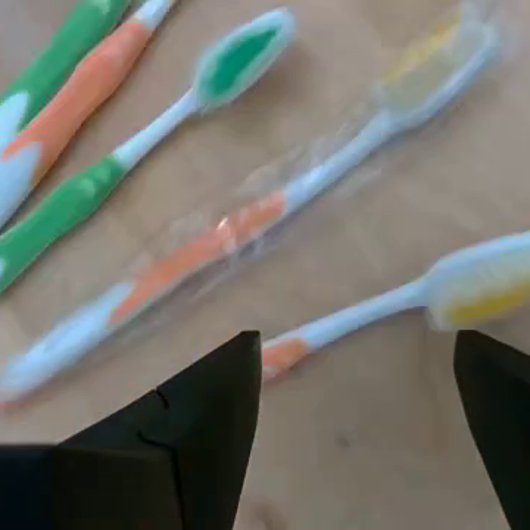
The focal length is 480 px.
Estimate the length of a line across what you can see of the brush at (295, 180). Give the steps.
Physical span ≈ 17.4 cm
Endpoints: (14, 400), (491, 28)
Apparent span = √((491 − 14)² + (400 − 28)²) = 605 px
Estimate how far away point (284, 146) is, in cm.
13.4
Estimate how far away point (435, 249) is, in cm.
12.2
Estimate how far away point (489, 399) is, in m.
0.090
